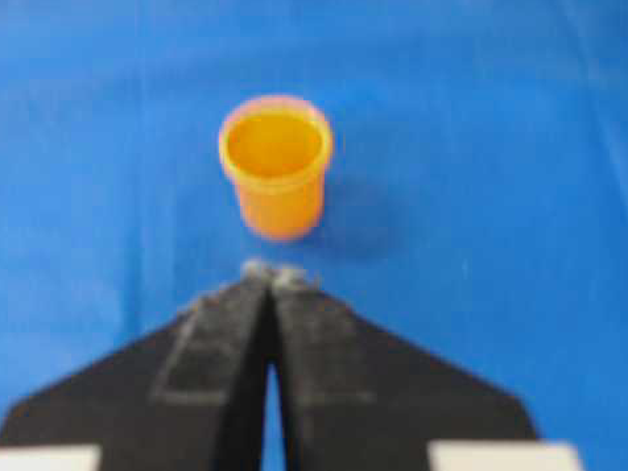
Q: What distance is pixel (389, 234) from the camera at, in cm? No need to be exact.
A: Roughly 49 centimeters from the viewpoint.
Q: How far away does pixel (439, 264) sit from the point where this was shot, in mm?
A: About 482 millimeters from the camera.
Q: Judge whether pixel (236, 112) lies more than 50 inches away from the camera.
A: No
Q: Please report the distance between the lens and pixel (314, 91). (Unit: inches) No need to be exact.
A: Looks like 22 inches.
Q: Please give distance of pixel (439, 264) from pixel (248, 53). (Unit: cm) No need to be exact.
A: approx 21 centimeters
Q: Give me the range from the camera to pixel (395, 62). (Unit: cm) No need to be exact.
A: Roughly 57 centimeters.
